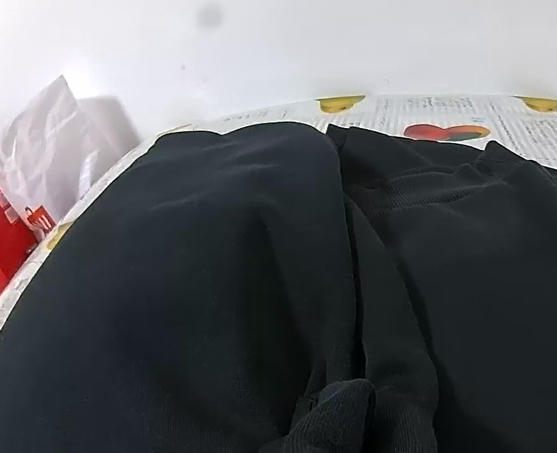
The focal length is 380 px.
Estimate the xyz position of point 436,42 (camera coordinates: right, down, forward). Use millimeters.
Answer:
(175, -233, 402)

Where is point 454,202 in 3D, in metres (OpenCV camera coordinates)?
(0.088, -0.015, 0.182)

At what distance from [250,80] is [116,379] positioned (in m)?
0.455

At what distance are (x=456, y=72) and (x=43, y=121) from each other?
579 millimetres

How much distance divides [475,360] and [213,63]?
0.504 meters

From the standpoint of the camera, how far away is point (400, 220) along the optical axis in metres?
0.175

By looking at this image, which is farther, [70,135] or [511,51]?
[70,135]

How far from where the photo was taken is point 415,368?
11.0 cm

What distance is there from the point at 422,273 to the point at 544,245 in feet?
0.198

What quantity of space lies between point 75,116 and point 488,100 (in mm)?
569

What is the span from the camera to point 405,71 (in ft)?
1.427

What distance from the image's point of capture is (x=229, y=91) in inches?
20.48

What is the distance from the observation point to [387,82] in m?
0.451

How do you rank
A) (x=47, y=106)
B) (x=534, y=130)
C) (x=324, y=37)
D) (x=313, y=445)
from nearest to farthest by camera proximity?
(x=313, y=445) → (x=534, y=130) → (x=324, y=37) → (x=47, y=106)

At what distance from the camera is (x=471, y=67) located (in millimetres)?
403

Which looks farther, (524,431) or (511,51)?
(511,51)

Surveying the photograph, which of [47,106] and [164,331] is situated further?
[47,106]

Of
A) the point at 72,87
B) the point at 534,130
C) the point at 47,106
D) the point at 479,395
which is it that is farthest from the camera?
the point at 72,87

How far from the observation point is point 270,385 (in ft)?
0.384

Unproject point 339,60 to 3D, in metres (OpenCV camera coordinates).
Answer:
(0.067, -0.213, 0.455)

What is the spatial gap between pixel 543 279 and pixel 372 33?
392 mm

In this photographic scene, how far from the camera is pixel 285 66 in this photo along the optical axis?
18.83 inches

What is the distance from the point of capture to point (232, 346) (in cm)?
12.9
